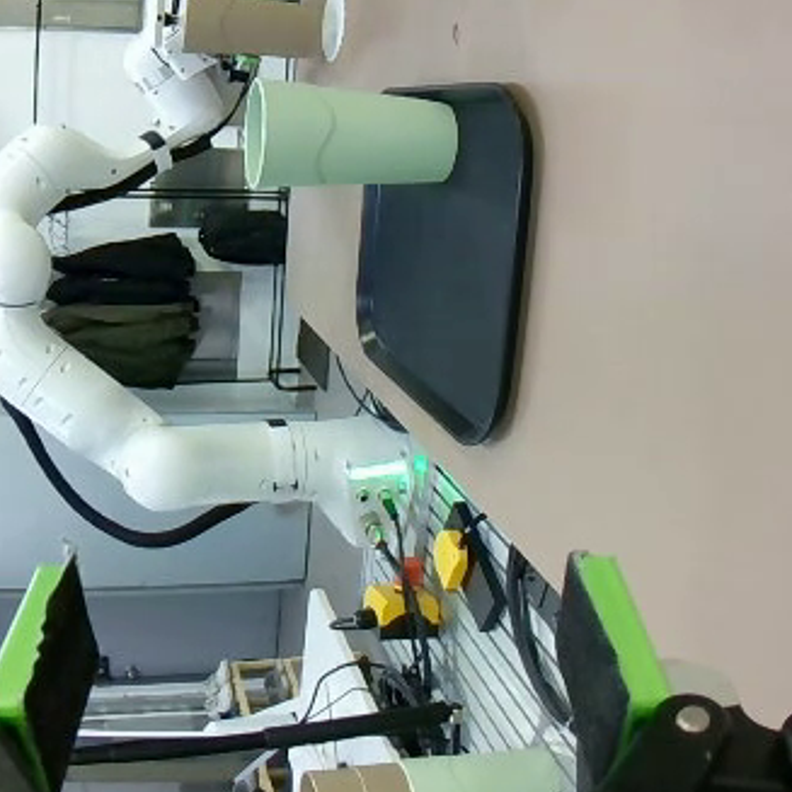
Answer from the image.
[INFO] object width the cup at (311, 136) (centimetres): 6.9
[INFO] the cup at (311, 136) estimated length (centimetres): 16.9
